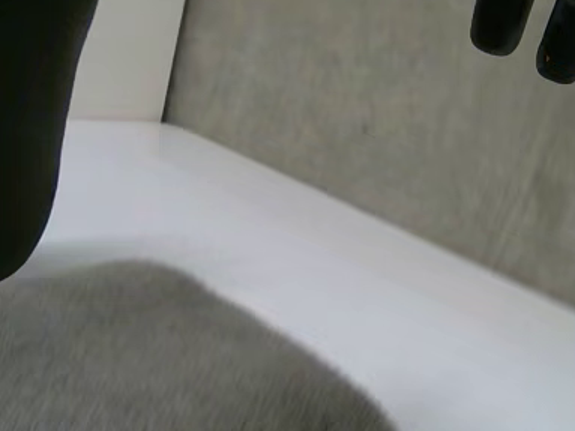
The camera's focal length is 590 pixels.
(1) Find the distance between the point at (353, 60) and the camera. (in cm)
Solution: 74.3 centimetres
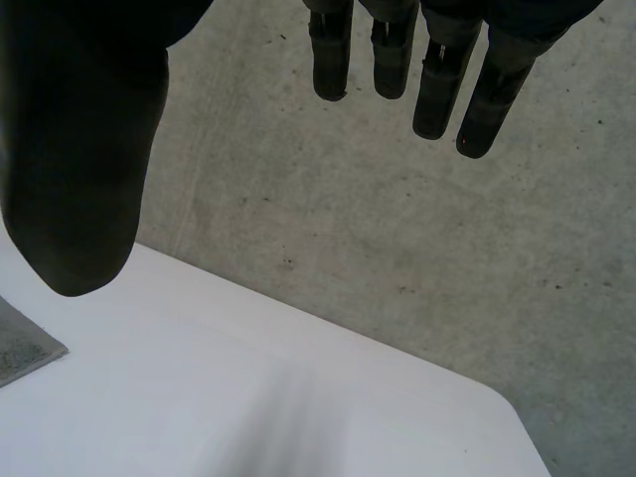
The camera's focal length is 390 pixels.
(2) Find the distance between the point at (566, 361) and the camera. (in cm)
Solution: 66.2 centimetres
